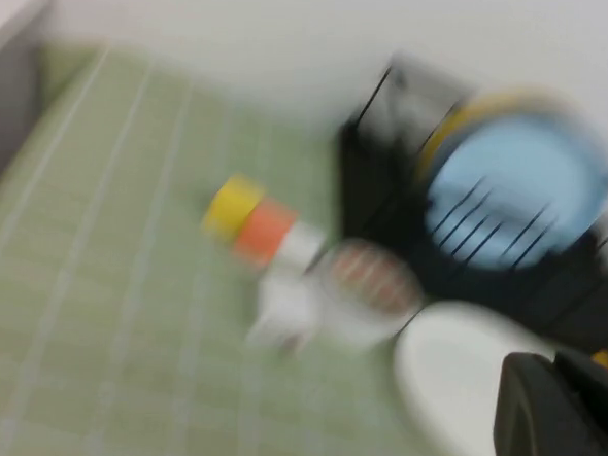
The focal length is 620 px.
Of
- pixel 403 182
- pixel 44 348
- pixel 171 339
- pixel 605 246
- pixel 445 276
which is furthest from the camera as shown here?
pixel 605 246

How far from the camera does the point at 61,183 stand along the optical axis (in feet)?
1.715

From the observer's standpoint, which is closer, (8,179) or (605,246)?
(8,179)

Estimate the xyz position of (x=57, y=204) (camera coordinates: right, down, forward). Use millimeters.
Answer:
(-198, -19, 504)

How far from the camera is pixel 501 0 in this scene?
0.715 meters

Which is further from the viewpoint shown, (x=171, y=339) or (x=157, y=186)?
(x=157, y=186)

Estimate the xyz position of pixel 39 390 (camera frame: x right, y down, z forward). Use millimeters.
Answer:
(-161, 100, 381)

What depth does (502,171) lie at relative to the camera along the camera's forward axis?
0.678 metres

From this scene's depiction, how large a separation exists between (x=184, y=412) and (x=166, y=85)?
0.424 m

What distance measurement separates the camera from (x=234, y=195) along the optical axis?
0.558m

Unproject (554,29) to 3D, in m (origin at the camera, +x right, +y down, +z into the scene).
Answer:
(0.290, -0.230, 0.730)

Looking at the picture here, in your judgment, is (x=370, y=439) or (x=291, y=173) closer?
(x=370, y=439)

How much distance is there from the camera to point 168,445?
39.1cm

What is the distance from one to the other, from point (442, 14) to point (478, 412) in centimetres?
44.8

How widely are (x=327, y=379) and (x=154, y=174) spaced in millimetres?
252

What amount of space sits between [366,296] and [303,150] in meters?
0.238

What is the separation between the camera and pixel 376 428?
0.476m

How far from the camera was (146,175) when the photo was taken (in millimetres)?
581

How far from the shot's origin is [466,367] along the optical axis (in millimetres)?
578

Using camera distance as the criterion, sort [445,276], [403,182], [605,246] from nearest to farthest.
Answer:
[445,276] < [403,182] < [605,246]

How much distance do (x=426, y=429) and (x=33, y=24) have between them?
24.17 inches

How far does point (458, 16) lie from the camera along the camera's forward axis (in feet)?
2.389

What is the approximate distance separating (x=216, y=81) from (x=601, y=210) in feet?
1.559
